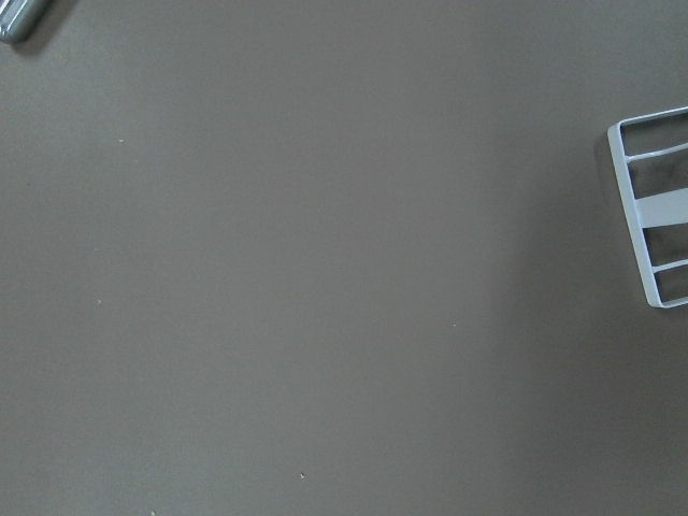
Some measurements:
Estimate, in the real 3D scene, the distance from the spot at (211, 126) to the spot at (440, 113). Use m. The spot at (211, 126) and the spot at (440, 113) are 0.168 metres apart.
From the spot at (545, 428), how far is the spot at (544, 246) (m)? Going straight from the spot at (545, 428) to the spot at (544, 246) covers 0.130 metres.
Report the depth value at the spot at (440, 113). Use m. The camera's distance to the spot at (440, 113) comes out to 0.364 metres.
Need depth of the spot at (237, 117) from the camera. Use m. Measured from the camera, the spot at (237, 117) is 0.367 metres away.
